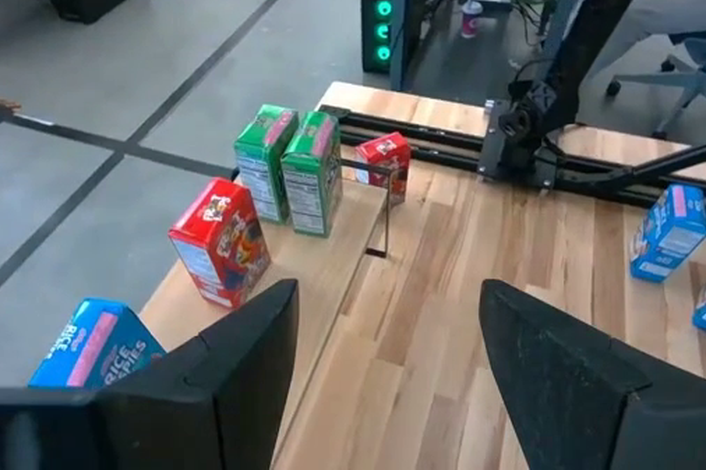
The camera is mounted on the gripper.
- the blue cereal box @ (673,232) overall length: 13.9 centimeters.
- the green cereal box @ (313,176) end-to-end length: 13.7 centimeters.
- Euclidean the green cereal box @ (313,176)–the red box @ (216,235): 11.2 centimeters.
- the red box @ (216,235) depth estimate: 39.1 centimeters.
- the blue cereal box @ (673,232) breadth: 7.6 centimeters.
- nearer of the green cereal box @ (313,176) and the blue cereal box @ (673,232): The green cereal box.
